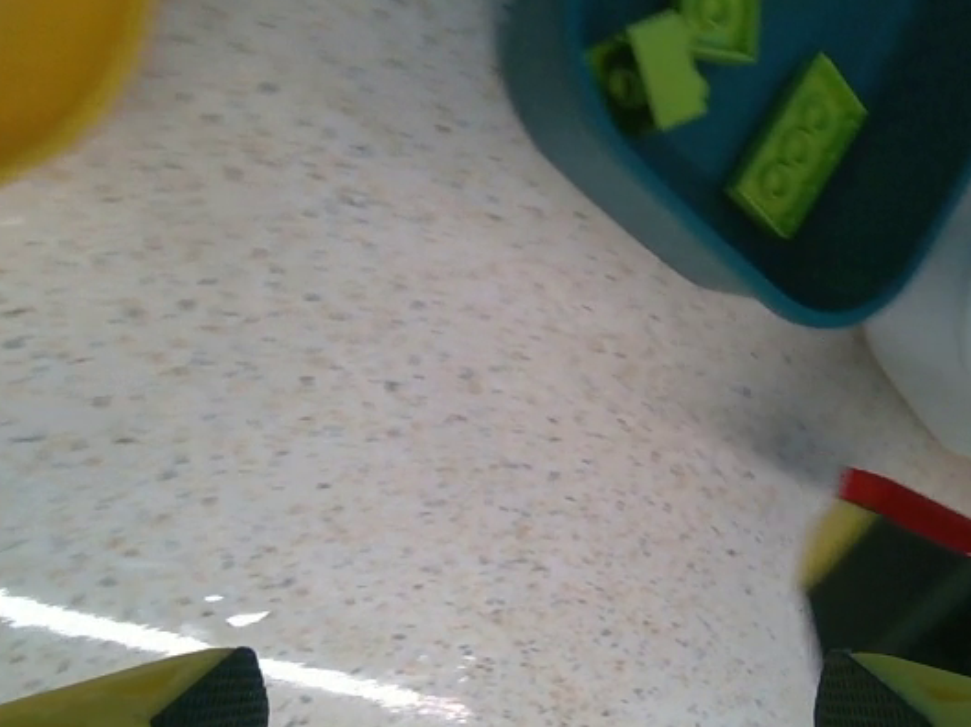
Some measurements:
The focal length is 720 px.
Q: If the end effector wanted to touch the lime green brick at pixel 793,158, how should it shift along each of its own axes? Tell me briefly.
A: Roughly 0.098 meters right, 0.039 meters up and 0.232 meters forward.
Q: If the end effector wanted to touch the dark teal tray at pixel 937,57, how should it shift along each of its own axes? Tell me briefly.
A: Roughly 0.154 meters right, 0.075 meters up and 0.248 meters forward.
